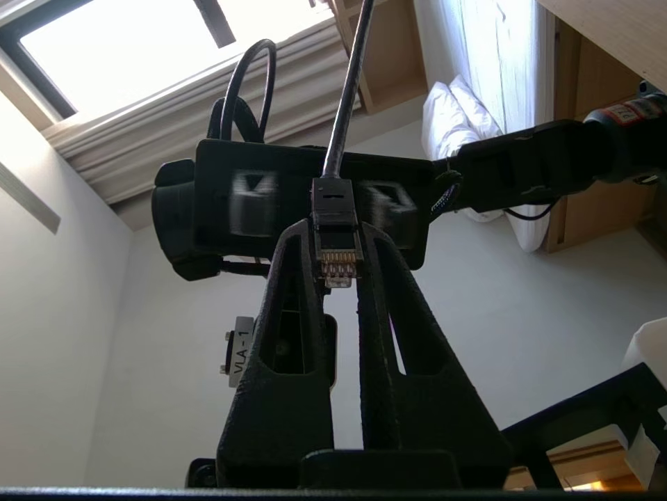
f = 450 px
Compute the depth of the point at column 13, row 318 in camera coordinates. Roughly is fine.

Approximately 2.0 m

The point at column 465, row 337 and the point at column 78, row 364: distance? Roughly is fine.

Approximately 2.0 m

Which sits in front relative to the camera, the point at column 21, row 241 or the point at column 74, row 179?

The point at column 21, row 241

Give me the depth of the point at column 5, row 88. Roughly is fine.

Approximately 2.5 m

I'd like the distance from the camera to the point at column 465, row 337. Roughly is fine.

Approximately 2.0 m

I need to know: is the point at column 78, row 364 over 3 m from the camera?

No

I'm wondering how far the point at column 13, row 318 is from the point at column 482, row 288. Roughly is fine.

Approximately 2.2 m

Range to the point at column 482, row 288? Roughly is fine.

Approximately 2.2 m

